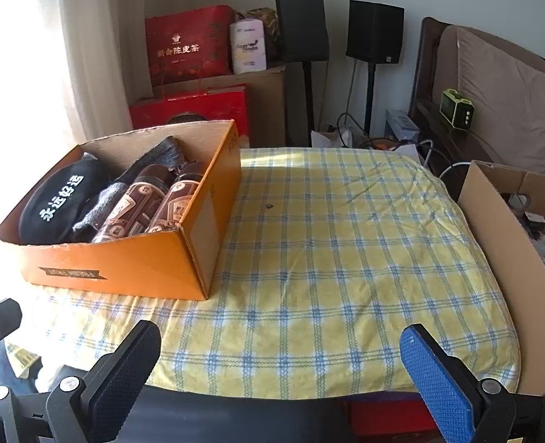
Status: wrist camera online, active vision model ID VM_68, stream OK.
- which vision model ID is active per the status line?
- The active vision model ID is VM_68.
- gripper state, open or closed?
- Open, fingers apart
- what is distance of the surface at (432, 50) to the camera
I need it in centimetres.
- Estimated at 85.0 cm.
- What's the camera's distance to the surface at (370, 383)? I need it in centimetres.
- 19.9 cm.
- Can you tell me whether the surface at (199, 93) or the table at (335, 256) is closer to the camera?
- The table at (335, 256), by the look of it.
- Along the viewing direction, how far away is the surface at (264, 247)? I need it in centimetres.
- Close to 32.4 cm.
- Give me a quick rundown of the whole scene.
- An indoor room with a surface covered in yellow and blue plaid cloth, with an open box of items at the left and another open cardboard box at the right. Behind it are black speakers on stands, red packages, a pale curtain and a cushioned seat. Black gripper fingers show at the bottom edge.
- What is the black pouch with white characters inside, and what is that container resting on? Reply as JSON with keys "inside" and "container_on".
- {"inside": "orange cardboard box", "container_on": "plaid cloth"}
